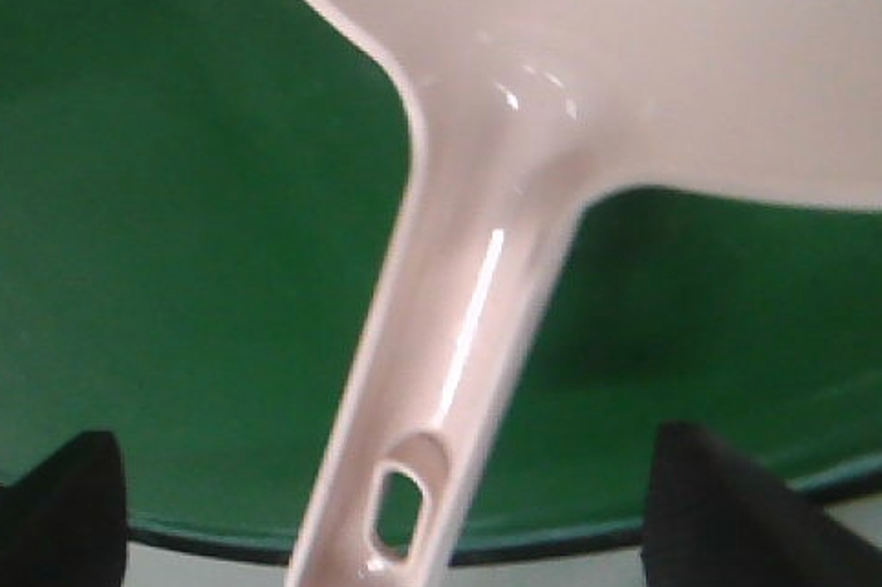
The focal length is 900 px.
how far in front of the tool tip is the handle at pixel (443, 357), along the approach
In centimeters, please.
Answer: 4 centimeters
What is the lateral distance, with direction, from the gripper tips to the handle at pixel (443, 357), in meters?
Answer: 0.01 meters right
